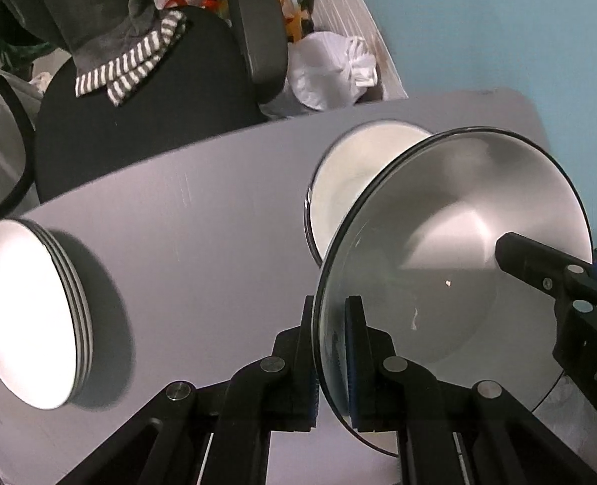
camera range to the spot at <76, 262> (cm) ... 22.0
depth of the spot at <253, 242> (cm) ... 23.3
the spot at <185, 159> to the spot at <441, 4> dist (cm) ... 40.0
the spot at <441, 4> z distance from camera (cm) ... 29.8
the spot at <98, 295> vs the spot at <253, 67> nearer camera ... spot at <98, 295>
sensor-to-spot at <185, 159> distance (cm) ... 22.7
